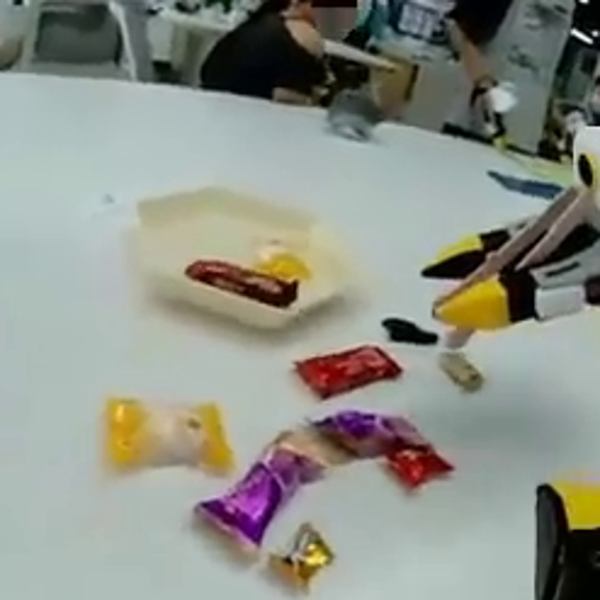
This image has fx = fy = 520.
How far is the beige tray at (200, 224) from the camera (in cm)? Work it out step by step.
Actual span ≈ 19.9 cm
Edge pixels: (139, 224), (345, 291)
Span in the image = √((345 - 139)² + (291 - 224)²) = 217 px
Distance = focal length · actual span / span in the image = 520 · 19.9 / 217 = 47.7 cm
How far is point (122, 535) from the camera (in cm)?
22.9
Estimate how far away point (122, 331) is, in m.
0.366
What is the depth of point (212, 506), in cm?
24.5
